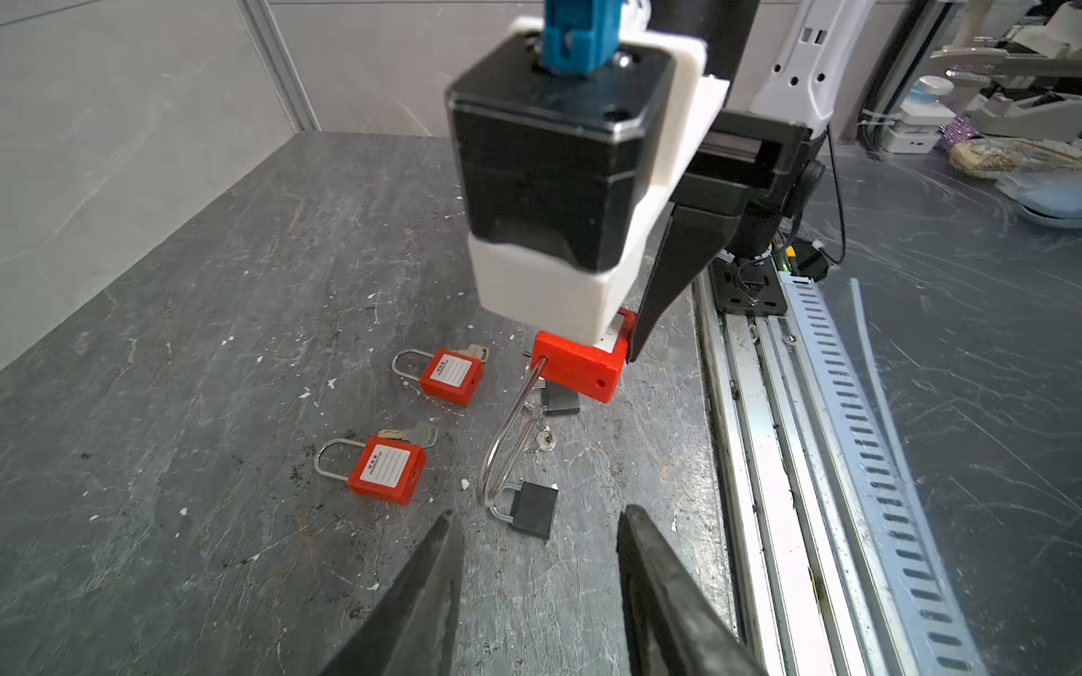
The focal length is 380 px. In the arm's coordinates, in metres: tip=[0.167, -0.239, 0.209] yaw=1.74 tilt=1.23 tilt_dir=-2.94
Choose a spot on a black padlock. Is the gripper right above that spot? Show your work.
Black padlock: pixel (534, 507)
Spot straight below the gripper: (562, 640)
Offset right in the image ≈ -0.016 m
Offset up in the image ≈ 0.071 m
Image right, in the arm's axes = (cos(yaw), sin(yaw)) = (cos(1.74), sin(1.74)) = (-0.168, 0.986)
Image up, in the arm's axes = (-sin(yaw), cos(yaw)) = (-0.986, -0.168)
Move = offset right * image right + offset up * image up = -0.016 * (-0.168, 0.986) + 0.071 * (-0.986, -0.168) = (-0.067, -0.028) m
New position = tip + move = (0.167, -0.239) + (-0.067, -0.028) = (0.100, -0.267) m
Length of the move = sqrt((-0.067)^2 + (-0.028)^2) = 0.073 m
Lined up (within 0.02 m)? 0.073 >= 0.02, so no
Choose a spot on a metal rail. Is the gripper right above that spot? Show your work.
Metal rail: pixel (755, 410)
Spot straight below the gripper: (562, 640)
Offset right in the image ≈ 0.179 m
Offset up in the image ≈ 0.147 m
Image right, in the arm's axes = (cos(yaw), sin(yaw)) = (cos(1.74), sin(1.74)) = (-0.168, 0.986)
Image up, in the arm's axes = (-sin(yaw), cos(yaw)) = (-0.986, -0.168)
Move = offset right * image right + offset up * image up = 0.179 * (-0.168, 0.986) + 0.147 * (-0.986, -0.168) = (-0.175, 0.152) m
New position = tip + move = (0.167, -0.239) + (-0.175, 0.152) = (-0.008, -0.087) m
Length of the move = sqrt((-0.175)^2 + 0.152^2) = 0.232 m
Lined up (within 0.02 m)? 0.232 >= 0.02, so no
